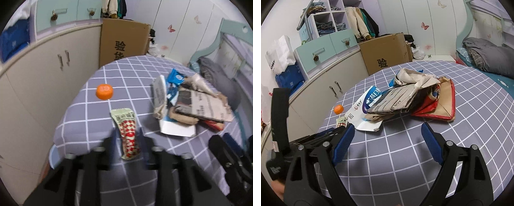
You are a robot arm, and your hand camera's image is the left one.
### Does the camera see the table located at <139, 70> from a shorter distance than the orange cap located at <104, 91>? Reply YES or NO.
NO.

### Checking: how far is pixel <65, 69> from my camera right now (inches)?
Approx. 22.0 in.

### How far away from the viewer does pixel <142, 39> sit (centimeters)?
Approx. 72.7 cm.

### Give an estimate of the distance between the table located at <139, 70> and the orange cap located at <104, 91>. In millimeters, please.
Approx. 136 mm.

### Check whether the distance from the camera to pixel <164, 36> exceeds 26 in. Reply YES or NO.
YES.

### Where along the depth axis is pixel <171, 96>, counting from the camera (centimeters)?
Approx. 15.9 cm.

